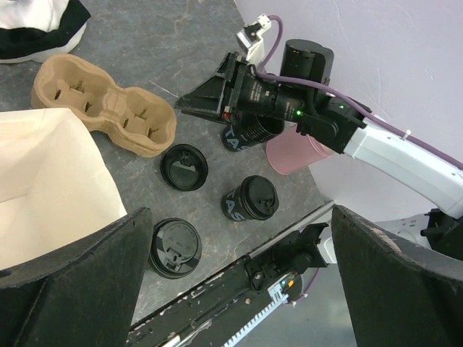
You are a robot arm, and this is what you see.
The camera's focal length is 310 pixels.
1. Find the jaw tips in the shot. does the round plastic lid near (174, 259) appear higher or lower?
Lower
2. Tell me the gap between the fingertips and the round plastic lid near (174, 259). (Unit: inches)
13.3 inches
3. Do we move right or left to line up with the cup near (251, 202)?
Right
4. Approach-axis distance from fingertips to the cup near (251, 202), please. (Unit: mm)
251 millimetres
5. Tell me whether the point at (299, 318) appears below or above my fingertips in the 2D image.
Below
